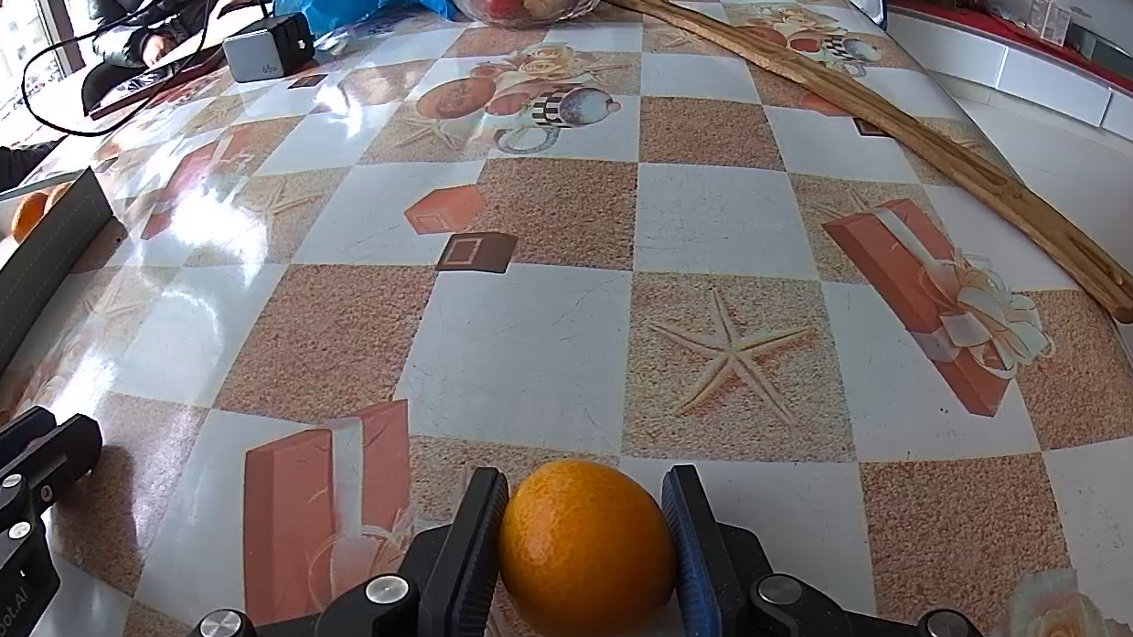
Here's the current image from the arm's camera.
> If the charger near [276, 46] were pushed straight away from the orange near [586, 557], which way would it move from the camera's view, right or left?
left
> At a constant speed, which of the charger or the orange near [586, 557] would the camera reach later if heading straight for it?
the charger
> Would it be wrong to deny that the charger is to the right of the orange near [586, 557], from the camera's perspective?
no
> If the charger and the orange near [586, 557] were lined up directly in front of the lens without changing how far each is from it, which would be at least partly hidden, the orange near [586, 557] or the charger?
the charger
